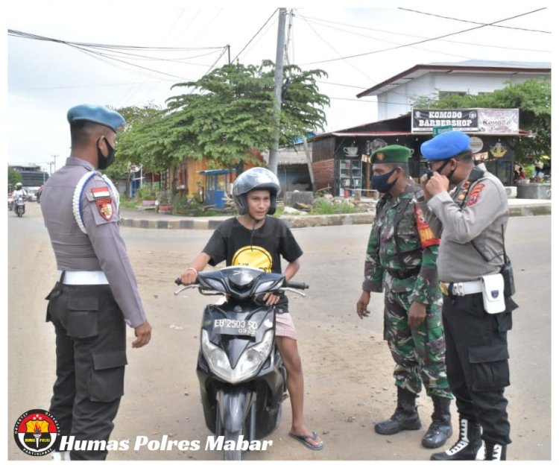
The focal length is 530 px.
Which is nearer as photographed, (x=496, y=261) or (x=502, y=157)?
(x=496, y=261)

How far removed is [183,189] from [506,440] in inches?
980

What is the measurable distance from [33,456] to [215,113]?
16088 mm

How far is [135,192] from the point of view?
4438 centimetres

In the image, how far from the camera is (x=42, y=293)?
689 cm

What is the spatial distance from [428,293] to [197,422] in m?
1.66

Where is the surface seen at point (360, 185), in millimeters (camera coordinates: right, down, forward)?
(3698, -2198, 24312)

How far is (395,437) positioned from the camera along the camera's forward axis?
325 cm

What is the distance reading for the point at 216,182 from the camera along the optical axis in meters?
22.3

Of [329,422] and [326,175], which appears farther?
[326,175]

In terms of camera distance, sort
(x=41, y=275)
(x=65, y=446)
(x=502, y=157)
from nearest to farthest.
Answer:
(x=65, y=446), (x=41, y=275), (x=502, y=157)

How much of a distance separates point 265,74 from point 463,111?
9.27m

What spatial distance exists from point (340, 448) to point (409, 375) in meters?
0.65

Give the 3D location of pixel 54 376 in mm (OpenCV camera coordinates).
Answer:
(-1718, 1087, 4051)

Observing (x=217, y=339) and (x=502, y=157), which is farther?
(x=502, y=157)

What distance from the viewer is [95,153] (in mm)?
2574

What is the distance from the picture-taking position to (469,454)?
2.99 m

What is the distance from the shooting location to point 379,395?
3.84m

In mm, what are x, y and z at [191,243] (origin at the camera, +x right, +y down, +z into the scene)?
(-1949, 206, 11734)

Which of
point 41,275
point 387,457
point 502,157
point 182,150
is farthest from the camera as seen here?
point 502,157

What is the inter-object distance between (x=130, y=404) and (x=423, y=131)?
68.9 ft

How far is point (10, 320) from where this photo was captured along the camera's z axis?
220 inches

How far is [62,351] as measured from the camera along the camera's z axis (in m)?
2.61
